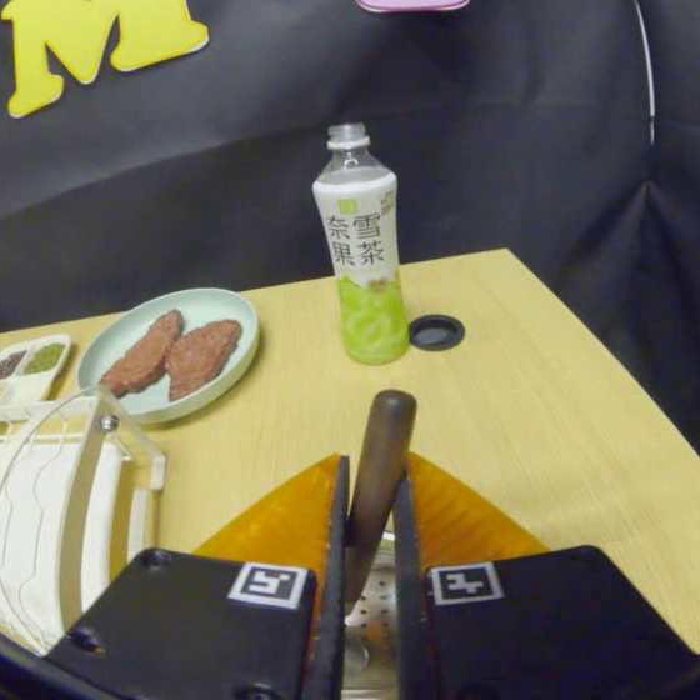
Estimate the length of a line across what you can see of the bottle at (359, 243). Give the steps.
Actual size ~ 4.7 cm
Endpoints: (329, 246), (397, 241)
Size in the image = sqrt((397 - 329)**2 + (246 - 241)**2) = 68 px
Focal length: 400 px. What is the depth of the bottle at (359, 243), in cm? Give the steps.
Distance from the camera = focal length * actual size / size in the image = 400 * 4.7 / 68 = 27.6 cm
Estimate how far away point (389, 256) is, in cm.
28.8
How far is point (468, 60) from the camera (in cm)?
45.9
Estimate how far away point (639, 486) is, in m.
0.19
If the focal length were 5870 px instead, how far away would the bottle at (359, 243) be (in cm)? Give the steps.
Distance from the camera = focal length * actual size / size in the image = 5870 * 4.7 / 68 = 405.7 cm
